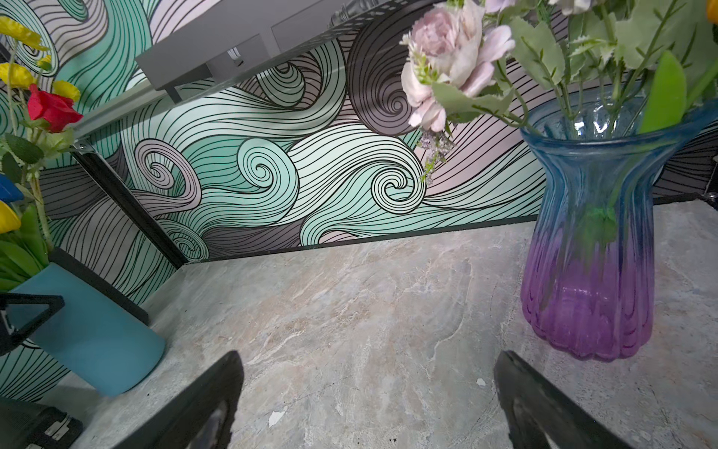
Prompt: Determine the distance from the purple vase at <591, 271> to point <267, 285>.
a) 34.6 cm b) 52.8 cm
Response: b)

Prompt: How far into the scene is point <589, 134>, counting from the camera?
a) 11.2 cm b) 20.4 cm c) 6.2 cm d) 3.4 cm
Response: b)

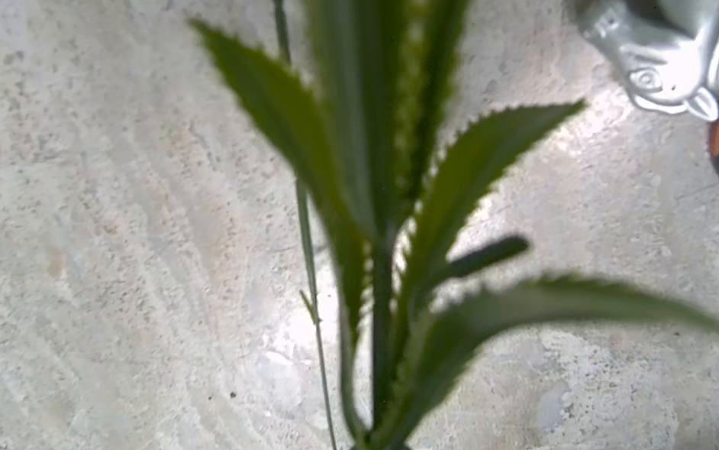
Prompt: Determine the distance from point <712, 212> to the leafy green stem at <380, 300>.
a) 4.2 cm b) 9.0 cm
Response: b)

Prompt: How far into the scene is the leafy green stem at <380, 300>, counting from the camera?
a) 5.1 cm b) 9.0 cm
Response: b)

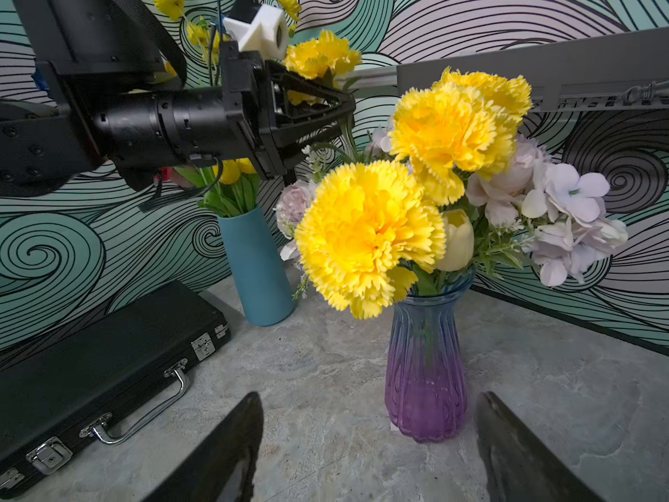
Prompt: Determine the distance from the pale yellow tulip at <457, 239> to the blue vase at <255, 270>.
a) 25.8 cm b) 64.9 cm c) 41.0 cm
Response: c)

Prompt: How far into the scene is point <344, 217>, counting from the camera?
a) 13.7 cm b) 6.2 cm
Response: a)

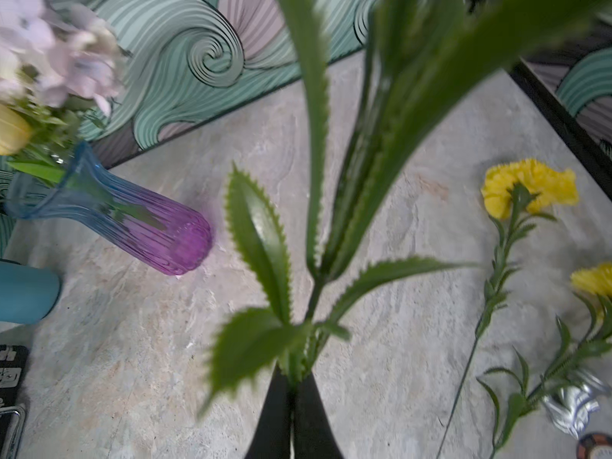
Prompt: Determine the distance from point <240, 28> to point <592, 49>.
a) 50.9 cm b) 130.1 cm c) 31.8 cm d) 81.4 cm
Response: a)

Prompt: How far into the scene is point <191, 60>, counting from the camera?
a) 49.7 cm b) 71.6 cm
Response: a)

